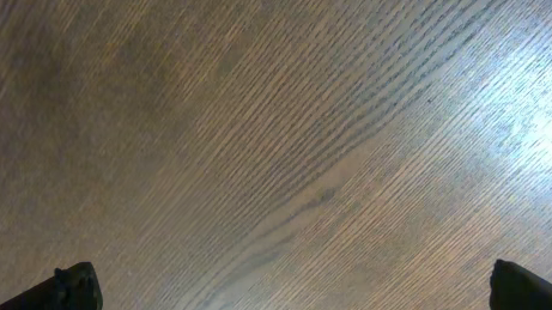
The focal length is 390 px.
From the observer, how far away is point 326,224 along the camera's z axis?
228 millimetres

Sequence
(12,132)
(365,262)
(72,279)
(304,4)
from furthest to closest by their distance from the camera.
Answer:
(365,262)
(12,132)
(304,4)
(72,279)

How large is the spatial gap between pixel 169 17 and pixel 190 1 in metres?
0.013

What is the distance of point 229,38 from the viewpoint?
0.190 meters

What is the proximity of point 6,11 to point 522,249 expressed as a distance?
313 mm

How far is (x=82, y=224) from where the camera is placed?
226mm

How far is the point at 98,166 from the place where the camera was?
21.4cm

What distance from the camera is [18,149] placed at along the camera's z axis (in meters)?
0.210

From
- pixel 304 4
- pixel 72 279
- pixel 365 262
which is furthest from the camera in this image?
pixel 365 262

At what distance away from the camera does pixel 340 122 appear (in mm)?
206

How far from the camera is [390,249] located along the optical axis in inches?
9.25

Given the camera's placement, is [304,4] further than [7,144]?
No

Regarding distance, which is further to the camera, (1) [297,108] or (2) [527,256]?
(2) [527,256]

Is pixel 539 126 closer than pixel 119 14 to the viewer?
No

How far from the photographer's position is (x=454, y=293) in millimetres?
248

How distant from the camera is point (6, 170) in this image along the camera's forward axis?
21.4 centimetres

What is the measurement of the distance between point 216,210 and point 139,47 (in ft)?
0.316

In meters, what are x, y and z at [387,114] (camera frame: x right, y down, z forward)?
(0.059, -0.022, 0.204)

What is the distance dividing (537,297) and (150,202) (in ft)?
0.627

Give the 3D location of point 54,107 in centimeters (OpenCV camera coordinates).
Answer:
(-11.4, -2.5, 20.2)

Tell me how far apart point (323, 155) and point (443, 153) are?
6.7 centimetres

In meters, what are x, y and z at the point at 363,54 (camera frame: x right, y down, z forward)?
(0.044, -0.051, 0.193)

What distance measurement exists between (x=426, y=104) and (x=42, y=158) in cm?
20.8
